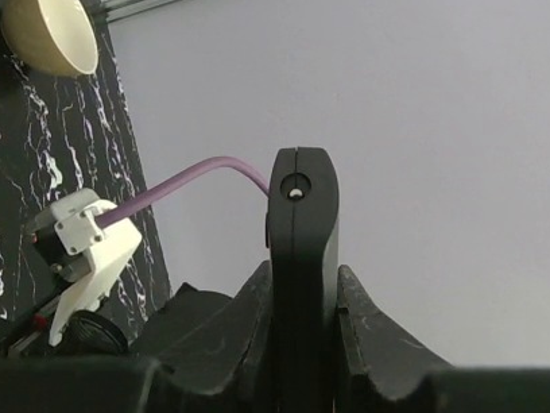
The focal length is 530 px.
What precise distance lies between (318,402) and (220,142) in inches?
32.52

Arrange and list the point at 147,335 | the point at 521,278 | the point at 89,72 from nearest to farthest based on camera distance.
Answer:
the point at 147,335
the point at 89,72
the point at 521,278

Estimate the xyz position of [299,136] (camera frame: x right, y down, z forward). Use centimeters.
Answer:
(4.3, -11.8, 89.2)

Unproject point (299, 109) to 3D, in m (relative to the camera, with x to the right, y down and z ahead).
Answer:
(0.043, -0.164, 0.894)

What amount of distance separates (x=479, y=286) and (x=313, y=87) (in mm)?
431

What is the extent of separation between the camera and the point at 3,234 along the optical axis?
485 millimetres

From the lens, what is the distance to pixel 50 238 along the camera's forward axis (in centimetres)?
28.3

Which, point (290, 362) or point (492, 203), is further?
point (492, 203)

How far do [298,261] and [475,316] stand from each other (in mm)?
821

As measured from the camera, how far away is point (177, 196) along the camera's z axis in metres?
0.918

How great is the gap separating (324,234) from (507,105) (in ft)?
2.781

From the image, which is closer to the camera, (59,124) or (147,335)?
(147,335)

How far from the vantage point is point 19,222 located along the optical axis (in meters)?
0.513

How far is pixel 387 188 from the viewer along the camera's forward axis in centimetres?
86.3

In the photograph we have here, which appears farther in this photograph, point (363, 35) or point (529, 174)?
point (363, 35)

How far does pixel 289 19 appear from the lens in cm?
90.5

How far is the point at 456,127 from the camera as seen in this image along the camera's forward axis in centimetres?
84.8

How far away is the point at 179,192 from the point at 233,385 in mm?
865

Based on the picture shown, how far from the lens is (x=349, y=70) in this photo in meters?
0.883

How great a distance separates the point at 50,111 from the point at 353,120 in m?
0.468

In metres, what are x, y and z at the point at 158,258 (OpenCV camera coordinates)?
(-0.177, 0.079, 0.820)

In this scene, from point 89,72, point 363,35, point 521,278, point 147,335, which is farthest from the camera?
point 363,35

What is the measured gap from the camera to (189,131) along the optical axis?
92.2 cm
